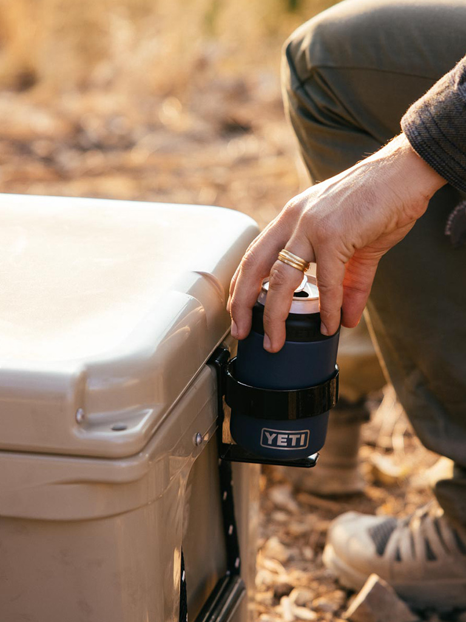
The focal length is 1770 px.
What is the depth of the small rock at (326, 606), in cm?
153.4
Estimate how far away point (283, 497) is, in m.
1.75
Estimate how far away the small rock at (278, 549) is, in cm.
164.6
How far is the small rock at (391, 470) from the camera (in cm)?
184.7
